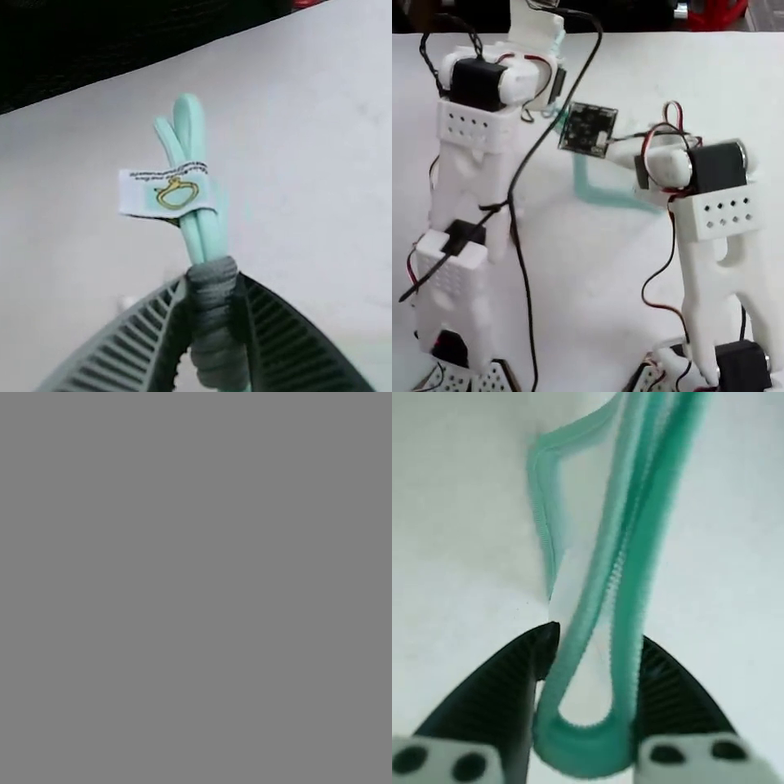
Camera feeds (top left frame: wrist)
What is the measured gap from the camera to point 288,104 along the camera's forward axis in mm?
372

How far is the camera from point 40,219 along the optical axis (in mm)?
360

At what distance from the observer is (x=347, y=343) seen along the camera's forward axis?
29.6cm

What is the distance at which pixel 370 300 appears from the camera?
30.4 centimetres

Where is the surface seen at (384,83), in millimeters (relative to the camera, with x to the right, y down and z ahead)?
(163, -97, 368)

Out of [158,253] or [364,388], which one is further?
[158,253]

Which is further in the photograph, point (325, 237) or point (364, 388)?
point (325, 237)

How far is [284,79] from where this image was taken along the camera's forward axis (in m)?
0.38

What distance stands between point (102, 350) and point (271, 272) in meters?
0.24

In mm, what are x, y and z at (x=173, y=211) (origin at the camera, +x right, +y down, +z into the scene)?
(-7, 5, 137)

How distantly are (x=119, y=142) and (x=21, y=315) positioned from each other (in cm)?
15.7

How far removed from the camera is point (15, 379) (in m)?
0.32

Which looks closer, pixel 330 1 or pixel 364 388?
pixel 364 388

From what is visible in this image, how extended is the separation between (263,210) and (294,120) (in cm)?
8.6

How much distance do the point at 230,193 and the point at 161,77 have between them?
0.425ft

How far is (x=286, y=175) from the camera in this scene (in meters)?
0.35

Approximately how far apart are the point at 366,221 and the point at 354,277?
0.05m

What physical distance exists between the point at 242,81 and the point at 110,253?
18.8 centimetres

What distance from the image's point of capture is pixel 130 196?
0.14 metres

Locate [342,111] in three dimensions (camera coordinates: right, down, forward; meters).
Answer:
(0.125, -0.072, 0.363)

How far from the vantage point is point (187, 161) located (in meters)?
0.14
